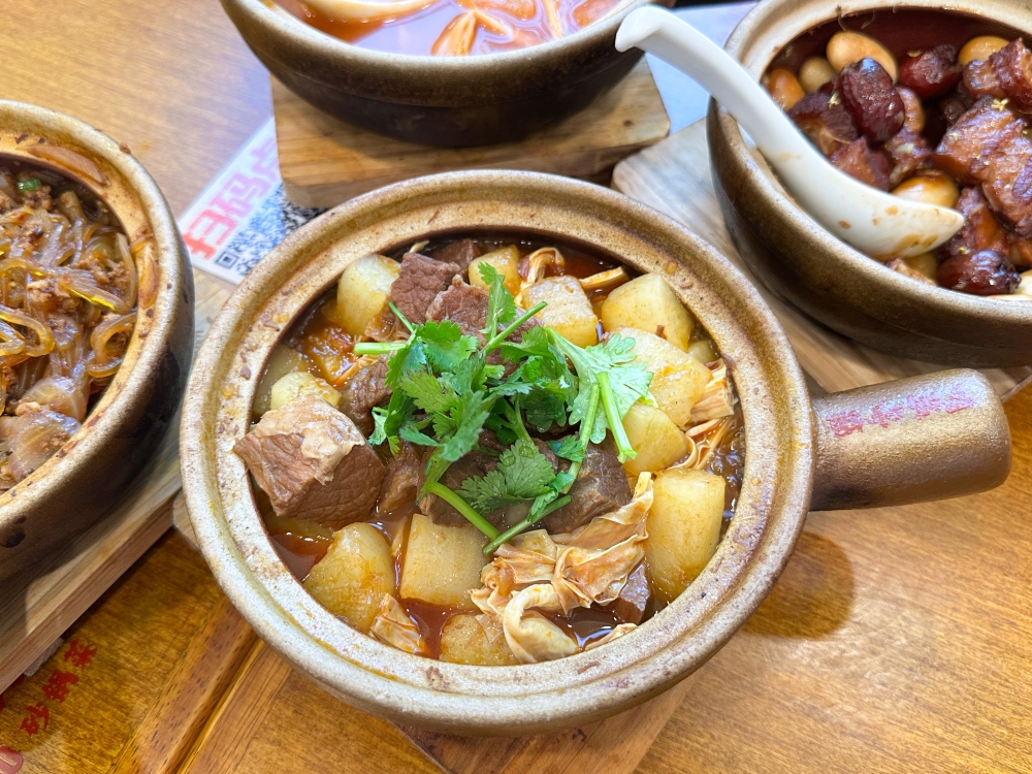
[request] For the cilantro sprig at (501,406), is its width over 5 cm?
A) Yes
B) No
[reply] A
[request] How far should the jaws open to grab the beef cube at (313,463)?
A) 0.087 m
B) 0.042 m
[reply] B
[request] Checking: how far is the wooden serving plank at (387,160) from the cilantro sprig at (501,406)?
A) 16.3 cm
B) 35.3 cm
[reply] A
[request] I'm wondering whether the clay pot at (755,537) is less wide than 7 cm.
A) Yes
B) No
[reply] B
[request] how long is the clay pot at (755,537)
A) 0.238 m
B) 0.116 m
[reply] A
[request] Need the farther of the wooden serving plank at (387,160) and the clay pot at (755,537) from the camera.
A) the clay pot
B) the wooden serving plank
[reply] B
